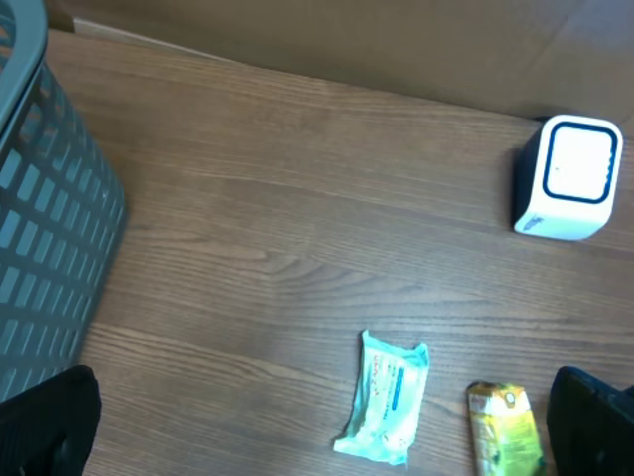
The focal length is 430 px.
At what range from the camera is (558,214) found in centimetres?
47.2

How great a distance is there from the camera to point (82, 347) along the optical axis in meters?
0.473

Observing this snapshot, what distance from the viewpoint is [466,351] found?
0.482 m

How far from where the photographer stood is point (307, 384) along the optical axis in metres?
0.470

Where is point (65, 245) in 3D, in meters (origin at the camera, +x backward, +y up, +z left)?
(-0.377, -0.006, 0.222)

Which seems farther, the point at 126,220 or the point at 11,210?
the point at 126,220

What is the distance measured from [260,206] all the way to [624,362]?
457 millimetres

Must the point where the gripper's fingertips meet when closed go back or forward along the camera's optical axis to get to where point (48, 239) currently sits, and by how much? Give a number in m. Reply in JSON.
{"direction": "forward", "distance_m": 0.255}

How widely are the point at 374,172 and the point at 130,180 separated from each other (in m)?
0.311

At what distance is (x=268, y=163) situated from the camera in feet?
1.810

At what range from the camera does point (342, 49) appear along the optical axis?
0.553m

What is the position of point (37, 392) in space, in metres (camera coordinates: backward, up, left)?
(-0.078, -0.028, 0.051)

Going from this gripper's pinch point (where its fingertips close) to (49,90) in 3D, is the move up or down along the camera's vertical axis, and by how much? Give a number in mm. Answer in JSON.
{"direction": "up", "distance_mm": 144}

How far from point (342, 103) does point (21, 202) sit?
1.310 feet

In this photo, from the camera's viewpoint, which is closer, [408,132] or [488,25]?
[488,25]

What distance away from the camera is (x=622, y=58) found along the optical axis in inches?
18.11

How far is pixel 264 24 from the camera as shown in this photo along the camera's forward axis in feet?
1.801

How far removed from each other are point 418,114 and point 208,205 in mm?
301

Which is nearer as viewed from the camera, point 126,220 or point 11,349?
point 11,349

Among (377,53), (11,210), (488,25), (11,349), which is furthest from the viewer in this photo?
(377,53)

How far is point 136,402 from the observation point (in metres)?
0.464

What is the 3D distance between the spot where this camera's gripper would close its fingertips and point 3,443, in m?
0.056

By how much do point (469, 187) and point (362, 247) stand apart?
0.160 meters

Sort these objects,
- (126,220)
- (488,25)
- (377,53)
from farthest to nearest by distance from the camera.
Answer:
(377,53) → (126,220) → (488,25)

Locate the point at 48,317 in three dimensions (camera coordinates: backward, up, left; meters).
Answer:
(-0.376, -0.071, 0.238)

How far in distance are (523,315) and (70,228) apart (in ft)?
1.586

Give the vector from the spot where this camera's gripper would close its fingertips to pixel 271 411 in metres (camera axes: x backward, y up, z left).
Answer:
(-0.366, -0.153, 0.048)
